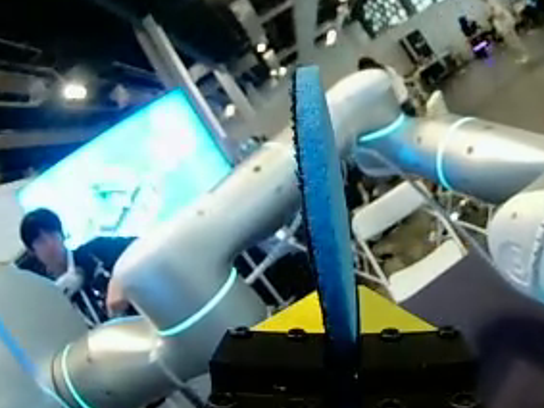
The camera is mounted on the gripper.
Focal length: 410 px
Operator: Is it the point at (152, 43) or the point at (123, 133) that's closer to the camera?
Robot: the point at (123, 133)
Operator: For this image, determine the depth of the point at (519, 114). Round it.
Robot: 377 cm
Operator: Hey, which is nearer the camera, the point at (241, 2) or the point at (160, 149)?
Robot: the point at (160, 149)
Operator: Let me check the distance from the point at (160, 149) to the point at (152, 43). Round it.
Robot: 496 cm
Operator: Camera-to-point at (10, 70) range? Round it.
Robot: 494 cm
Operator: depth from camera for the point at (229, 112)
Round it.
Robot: 724 cm
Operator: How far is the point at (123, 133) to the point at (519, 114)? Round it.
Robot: 397 cm
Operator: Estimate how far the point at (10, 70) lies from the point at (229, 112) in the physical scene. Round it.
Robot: 398 cm
